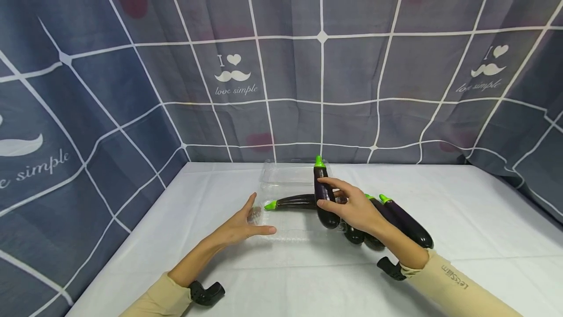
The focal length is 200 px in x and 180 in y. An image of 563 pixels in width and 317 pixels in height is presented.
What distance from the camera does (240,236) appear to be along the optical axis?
0.387 metres

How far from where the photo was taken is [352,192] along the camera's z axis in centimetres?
36.7

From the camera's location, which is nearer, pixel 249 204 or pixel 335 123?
pixel 249 204

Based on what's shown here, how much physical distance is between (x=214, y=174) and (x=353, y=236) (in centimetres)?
45.0

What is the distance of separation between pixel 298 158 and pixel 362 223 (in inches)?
15.39

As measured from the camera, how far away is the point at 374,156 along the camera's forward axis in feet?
2.151

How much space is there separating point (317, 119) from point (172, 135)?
0.462m

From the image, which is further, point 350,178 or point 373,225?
point 350,178

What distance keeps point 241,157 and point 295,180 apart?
0.217 metres

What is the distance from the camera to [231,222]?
41.5 centimetres

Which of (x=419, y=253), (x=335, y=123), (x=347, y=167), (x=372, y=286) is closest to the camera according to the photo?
(x=419, y=253)

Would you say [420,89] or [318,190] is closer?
[318,190]

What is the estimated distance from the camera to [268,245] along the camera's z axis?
0.450 meters

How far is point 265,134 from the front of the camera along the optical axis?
63.8cm

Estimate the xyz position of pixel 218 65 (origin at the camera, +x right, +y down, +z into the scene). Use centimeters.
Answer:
(-16.6, -26.0, 51.1)

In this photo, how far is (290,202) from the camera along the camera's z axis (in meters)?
0.523

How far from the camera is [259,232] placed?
0.405 metres

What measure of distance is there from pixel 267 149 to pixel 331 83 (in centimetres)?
30.1

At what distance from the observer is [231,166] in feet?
2.315

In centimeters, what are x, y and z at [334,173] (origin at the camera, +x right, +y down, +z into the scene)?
(15.9, 5.5, 64.2)

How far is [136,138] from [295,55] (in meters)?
0.461

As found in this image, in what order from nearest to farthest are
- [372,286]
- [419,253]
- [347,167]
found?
[419,253] < [372,286] < [347,167]

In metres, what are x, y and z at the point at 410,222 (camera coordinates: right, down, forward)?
(0.278, 0.158, 0.446)
